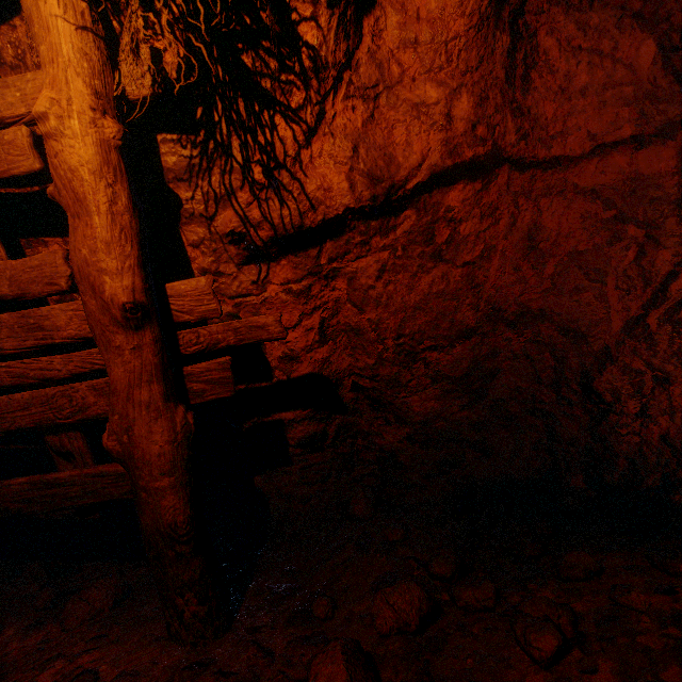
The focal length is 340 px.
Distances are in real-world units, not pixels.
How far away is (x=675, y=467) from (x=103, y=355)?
12.8 feet

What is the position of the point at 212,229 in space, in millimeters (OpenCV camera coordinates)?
(-881, -764, 2340)

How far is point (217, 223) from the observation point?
2342 mm

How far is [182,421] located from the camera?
1905mm

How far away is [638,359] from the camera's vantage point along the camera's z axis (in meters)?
2.54

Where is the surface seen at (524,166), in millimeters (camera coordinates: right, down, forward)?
(1278, -1211, 2371)

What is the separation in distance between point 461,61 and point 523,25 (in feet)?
1.81

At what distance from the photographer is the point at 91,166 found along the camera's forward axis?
169 cm

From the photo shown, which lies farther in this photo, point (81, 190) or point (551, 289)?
point (551, 289)

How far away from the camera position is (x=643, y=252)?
8.07 ft

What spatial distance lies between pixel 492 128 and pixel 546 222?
76 centimetres

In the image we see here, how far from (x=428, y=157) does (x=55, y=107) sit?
2.03 metres

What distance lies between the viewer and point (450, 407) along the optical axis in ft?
8.84

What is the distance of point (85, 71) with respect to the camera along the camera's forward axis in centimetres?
171

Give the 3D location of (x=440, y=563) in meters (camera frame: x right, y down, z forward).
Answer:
(0.63, 1.39, 2.14)

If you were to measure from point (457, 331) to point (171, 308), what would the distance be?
1.94 meters

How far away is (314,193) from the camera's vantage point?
7.33 ft

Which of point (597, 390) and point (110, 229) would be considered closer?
point (110, 229)

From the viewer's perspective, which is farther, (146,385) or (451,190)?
(451,190)

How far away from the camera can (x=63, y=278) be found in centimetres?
202

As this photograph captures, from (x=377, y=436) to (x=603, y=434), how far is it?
5.75ft
